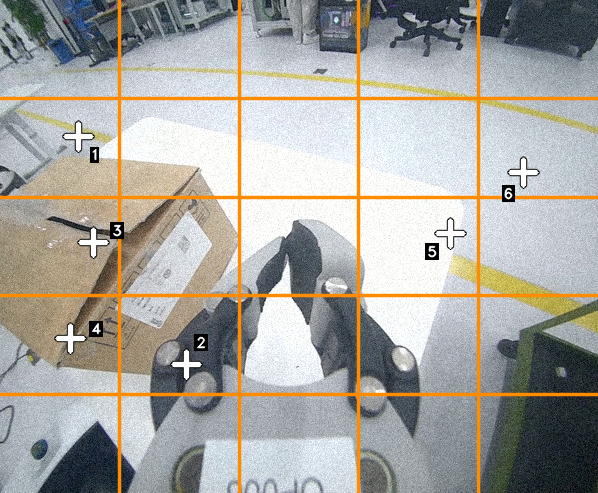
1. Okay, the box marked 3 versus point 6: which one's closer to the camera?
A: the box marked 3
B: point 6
A: the box marked 3
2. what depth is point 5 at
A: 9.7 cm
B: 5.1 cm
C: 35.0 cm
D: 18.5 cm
C: 35.0 cm
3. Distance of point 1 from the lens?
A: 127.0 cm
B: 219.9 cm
B: 219.9 cm
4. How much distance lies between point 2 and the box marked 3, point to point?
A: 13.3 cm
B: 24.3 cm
B: 24.3 cm
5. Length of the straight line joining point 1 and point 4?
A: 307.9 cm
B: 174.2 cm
A: 307.9 cm
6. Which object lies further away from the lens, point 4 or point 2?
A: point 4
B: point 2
A: point 4
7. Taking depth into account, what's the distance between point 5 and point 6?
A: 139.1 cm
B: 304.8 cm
A: 139.1 cm
